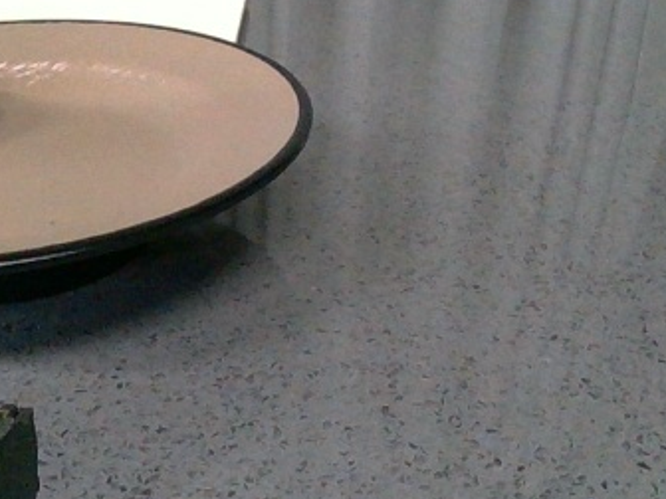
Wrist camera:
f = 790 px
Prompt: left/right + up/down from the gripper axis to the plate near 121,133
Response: left: 7.2 cm and down: 4.8 cm

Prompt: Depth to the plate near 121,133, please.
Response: approx. 31.9 cm

